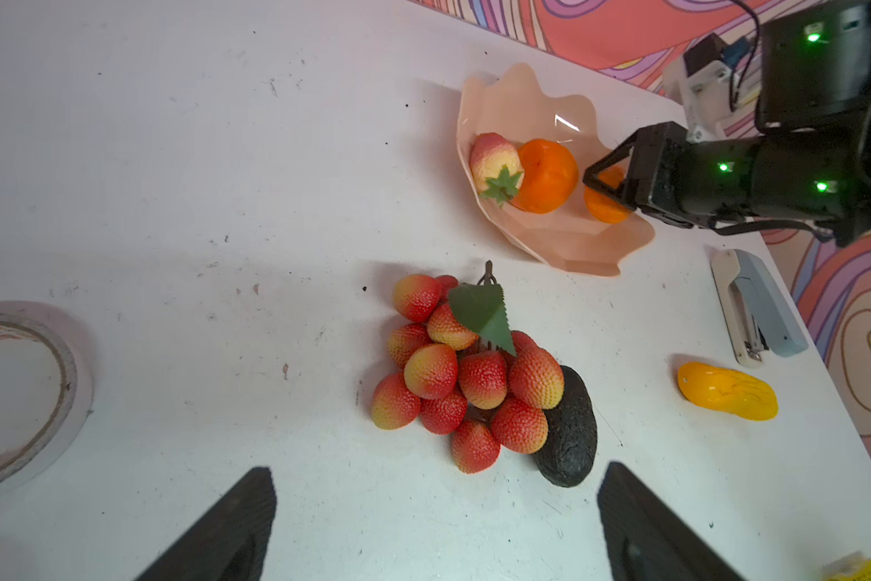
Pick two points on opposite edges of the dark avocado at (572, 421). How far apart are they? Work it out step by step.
Physical span ≈ 8.2 cm
Opposite edges: (557, 484), (582, 381)
Apparent span = √((582 − 557)² + (484 − 381)²) = 106 px
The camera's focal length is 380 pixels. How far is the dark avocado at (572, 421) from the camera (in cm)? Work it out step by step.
Distance = focal length × physical span ÷ apparent span = 380 × 8.2 ÷ 106 = 29.4 cm
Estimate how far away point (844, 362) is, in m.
0.61
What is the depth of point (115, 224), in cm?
26.9
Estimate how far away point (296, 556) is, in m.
0.24
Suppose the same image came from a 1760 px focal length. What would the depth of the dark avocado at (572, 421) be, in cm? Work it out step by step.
Distance = focal length × physical span ÷ apparent span = 1760 × 8.2 ÷ 106 = 136.2 cm
